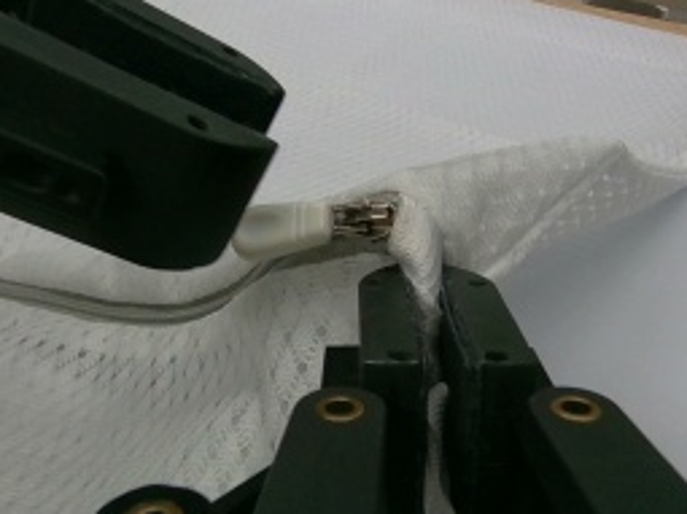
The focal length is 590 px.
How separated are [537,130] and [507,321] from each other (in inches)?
9.68

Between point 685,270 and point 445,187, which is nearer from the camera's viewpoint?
point 445,187

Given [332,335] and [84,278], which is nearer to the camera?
[332,335]

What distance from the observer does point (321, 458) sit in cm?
6.1

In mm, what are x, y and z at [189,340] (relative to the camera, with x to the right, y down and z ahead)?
(-52, 29, 201)

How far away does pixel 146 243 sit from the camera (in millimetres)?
103

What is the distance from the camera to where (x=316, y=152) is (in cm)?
29.1

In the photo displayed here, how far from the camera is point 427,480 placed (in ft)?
0.278

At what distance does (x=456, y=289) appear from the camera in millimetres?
96

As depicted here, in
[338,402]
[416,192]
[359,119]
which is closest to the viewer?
[338,402]

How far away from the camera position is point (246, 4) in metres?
0.435

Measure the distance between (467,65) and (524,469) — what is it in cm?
32.7

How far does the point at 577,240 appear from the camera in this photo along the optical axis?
240 millimetres

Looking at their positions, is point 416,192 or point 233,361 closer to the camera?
point 416,192

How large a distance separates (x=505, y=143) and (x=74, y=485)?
0.238 m

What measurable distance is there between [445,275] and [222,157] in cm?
4.4

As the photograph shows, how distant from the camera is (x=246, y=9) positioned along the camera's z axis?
0.426 meters

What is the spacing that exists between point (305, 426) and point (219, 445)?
4.74 inches

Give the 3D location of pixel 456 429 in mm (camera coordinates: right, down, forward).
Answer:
(16, 24, 79)

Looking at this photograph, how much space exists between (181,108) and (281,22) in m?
0.338

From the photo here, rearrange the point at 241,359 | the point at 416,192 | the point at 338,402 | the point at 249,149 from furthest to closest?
the point at 241,359
the point at 416,192
the point at 249,149
the point at 338,402

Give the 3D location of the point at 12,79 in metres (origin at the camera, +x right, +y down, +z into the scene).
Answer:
(-0.048, -0.026, 0.087)

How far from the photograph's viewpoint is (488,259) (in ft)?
0.472
